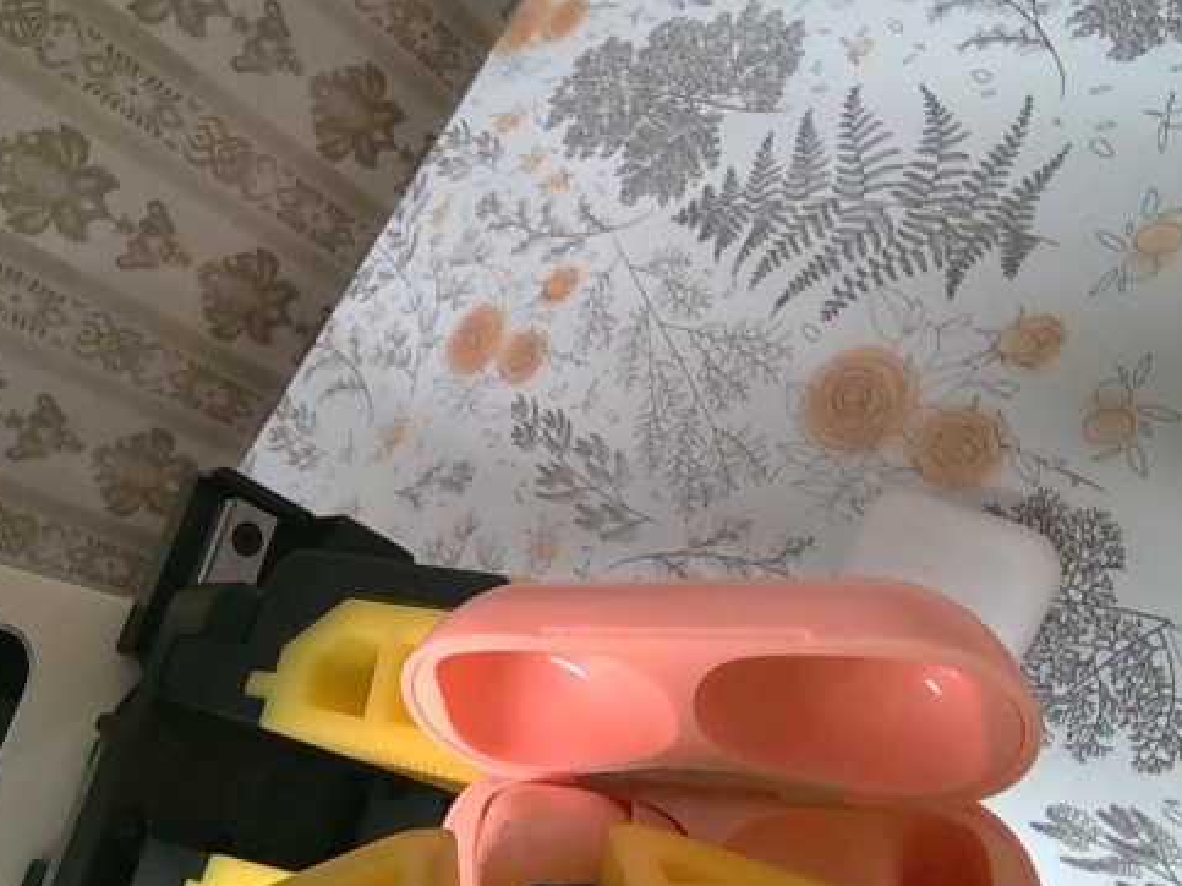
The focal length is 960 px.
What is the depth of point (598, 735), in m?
0.097
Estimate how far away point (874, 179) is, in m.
0.360
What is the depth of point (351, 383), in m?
0.556
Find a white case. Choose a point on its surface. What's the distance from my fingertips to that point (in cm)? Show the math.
Where the fingertips would meet: pixel (530, 870), depth ≈ 9.3 cm
White case: pixel (965, 559), depth ≈ 27.2 cm
Forward = object depth - fingertip depth = 27.2 - 9.3 = 17.9 cm
Right of the fingertips ≈ 12.6 cm
Down from the fingertips ≈ -2.0 cm
Distance = √(forward² + right² + down²) = √(17.9² + 12.6² + (-2.0)²) = 22.0 cm
